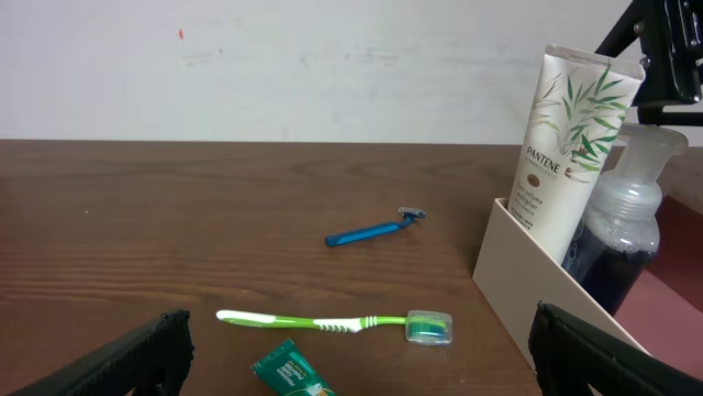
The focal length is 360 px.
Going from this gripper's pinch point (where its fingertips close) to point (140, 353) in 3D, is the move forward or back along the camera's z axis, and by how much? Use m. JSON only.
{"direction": "back", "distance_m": 0.021}

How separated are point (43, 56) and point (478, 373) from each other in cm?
69.1

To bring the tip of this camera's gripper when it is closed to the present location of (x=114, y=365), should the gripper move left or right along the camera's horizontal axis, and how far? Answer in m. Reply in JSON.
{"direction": "left", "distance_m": 0.044}

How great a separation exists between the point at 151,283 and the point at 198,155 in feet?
0.904

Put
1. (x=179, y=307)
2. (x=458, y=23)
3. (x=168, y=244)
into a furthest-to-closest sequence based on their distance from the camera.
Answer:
(x=458, y=23) > (x=168, y=244) > (x=179, y=307)

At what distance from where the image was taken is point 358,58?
1.787ft

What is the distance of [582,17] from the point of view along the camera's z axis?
1.743 feet

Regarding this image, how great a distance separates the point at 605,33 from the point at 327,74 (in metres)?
0.434

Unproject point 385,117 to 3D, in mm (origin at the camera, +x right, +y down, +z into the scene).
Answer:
(51, -136, 597)

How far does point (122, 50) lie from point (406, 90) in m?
0.431

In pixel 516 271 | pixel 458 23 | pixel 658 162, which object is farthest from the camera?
pixel 458 23

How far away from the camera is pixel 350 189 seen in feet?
1.590

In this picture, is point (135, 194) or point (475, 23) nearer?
point (135, 194)

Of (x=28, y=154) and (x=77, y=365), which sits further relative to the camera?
(x=28, y=154)

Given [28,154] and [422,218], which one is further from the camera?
[28,154]

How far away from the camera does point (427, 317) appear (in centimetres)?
29.1

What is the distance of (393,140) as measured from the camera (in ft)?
2.033

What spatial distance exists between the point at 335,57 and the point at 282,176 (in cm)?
19.9

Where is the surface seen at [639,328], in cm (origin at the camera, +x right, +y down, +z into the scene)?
(24.5, 11.2, 30.3)

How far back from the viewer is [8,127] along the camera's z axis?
57.0 centimetres

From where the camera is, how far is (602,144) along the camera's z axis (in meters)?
0.214

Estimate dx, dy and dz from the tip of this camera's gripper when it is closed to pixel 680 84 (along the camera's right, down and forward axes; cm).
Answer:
(16.5, -9.1, 8.2)

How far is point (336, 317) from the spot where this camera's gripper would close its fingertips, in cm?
21.9

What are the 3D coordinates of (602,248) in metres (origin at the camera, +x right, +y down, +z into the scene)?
(0.177, 0.035, 0.251)

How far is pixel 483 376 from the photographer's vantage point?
0.262 metres

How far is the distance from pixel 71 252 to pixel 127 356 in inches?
14.89

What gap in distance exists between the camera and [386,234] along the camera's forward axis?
404 mm
